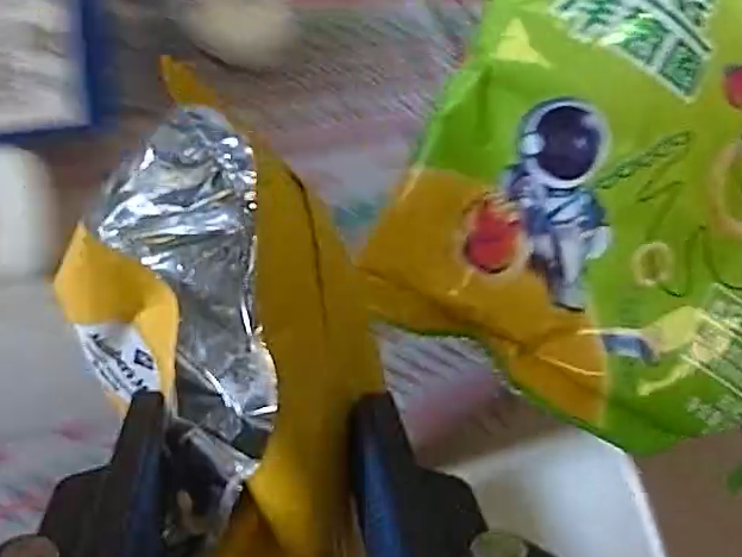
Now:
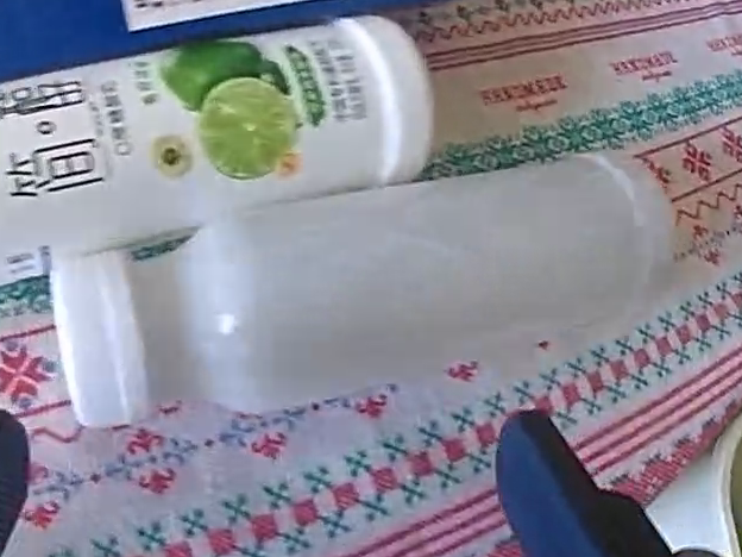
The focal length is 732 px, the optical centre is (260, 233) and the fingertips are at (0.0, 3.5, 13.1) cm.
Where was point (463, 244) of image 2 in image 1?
[45, 329]
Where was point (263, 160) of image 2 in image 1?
out of view
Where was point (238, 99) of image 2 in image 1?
out of view
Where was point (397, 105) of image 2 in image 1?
[14, 219]
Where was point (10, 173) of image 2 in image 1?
out of view
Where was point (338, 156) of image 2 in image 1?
out of view
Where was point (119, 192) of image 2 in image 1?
out of view
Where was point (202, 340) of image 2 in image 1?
out of view
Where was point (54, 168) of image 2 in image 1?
out of view
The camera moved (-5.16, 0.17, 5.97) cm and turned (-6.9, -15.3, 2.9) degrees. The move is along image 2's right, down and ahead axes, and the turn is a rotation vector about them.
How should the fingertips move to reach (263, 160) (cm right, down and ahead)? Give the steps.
Same point in image 1: out of view, so can't triangulate
Depth by eye ≈ 16.9 cm
Right of the camera = (x - centre x) * depth / focal length = (263 - 260) * 16.9 / 732 = 0.1 cm
Down from the camera = (y - centre y) * depth / focal length = (160 - 233) * 16.9 / 732 = -1.7 cm
From the fingertips = (right, down, depth) - fingertips = (0.1, -1.7, 16.9) - (0.0, 3.5, 13.1) = (0.1, -5.2, 3.8) cm
Is that point where the fingertips would close? no
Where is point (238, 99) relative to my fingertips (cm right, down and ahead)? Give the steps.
Same point in image 1: out of view, so can't triangulate
Depth by eye ≈ 16.6 cm
Right of the camera = (x - centre x) * depth / focal length = (238 - 260) * 16.6 / 732 = -0.5 cm
Down from the camera = (y - centre y) * depth / focal length = (99 - 233) * 16.6 / 732 = -3.0 cm
From the fingertips = (right, down, depth) - fingertips = (-0.5, -3.0, 16.6) - (0.0, 3.5, 13.1) = (-0.5, -6.5, 3.5) cm
Is that point where the fingertips would close? no
